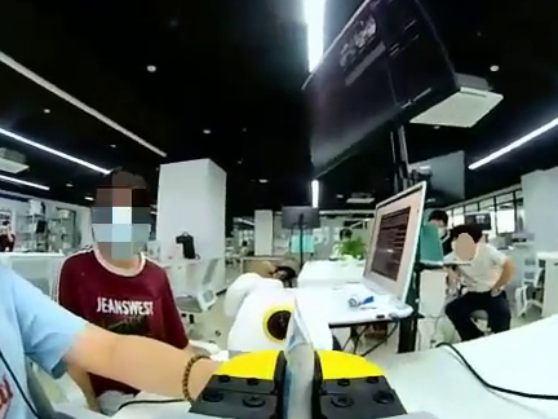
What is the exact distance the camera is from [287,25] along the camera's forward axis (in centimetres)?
198.8

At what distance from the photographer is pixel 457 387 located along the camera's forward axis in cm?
30.2

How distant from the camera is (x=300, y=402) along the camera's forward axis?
82 mm

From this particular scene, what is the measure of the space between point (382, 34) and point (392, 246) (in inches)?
19.20

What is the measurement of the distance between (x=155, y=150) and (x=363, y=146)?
4589 millimetres

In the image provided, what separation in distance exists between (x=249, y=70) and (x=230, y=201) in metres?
3.316

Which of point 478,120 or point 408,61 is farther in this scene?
point 478,120

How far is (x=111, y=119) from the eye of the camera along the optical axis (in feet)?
10.732

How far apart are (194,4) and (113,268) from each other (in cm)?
213.4

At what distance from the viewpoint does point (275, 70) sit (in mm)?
2627

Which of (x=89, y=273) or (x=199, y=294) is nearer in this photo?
(x=89, y=273)

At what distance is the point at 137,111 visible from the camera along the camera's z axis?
3200 millimetres

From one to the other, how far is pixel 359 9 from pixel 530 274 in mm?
3421

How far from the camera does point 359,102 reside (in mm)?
614

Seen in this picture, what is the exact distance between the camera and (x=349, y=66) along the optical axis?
2.083 feet

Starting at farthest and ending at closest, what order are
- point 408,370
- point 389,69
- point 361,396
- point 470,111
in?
1. point 470,111
2. point 389,69
3. point 408,370
4. point 361,396

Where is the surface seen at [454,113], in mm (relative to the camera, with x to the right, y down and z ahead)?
(2010, -1169, 2572)

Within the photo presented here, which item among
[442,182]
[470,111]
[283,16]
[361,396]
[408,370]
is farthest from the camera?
[470,111]

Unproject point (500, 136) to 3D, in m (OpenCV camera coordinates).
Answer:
(3.457, -1.237, 3.153)

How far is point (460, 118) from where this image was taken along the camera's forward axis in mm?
2655

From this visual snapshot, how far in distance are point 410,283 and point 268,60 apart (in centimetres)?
262.9

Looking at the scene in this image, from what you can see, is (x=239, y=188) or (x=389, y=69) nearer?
(x=389, y=69)

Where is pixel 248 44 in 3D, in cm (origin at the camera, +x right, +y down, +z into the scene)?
(-31.1, -155.2, 222.6)
